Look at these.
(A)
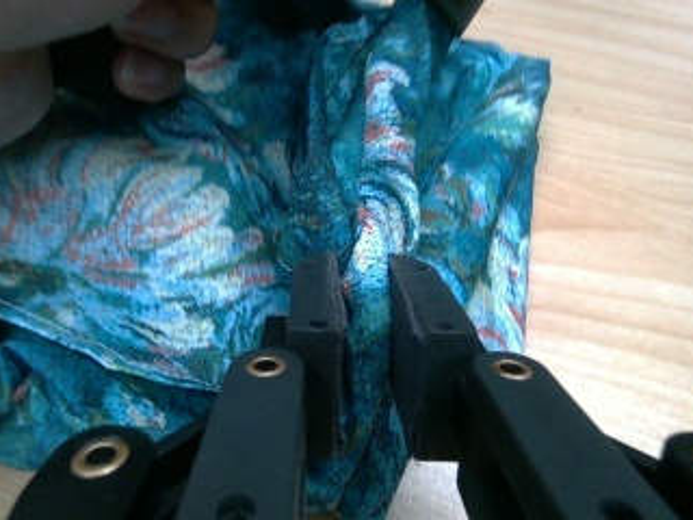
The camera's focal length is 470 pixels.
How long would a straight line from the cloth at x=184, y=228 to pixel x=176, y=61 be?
around 5.4 cm
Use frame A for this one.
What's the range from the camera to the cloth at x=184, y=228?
around 12.4 cm
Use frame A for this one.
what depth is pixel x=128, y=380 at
around 9.5 cm
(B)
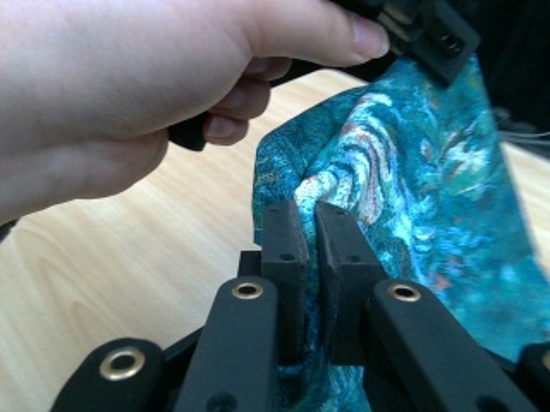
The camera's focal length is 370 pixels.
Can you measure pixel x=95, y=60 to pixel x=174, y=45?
around 2.0 cm
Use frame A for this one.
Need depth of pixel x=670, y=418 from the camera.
around 13.2 cm
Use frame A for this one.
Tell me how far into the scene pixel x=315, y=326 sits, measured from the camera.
around 7.3 cm
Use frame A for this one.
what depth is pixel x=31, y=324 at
around 10.6 cm
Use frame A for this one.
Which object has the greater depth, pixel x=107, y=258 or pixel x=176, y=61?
pixel x=176, y=61
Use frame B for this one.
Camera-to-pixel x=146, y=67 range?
around 9.7 cm
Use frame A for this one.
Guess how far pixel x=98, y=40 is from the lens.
around 12.8 cm
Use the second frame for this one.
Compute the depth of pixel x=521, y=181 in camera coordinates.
around 39.3 cm
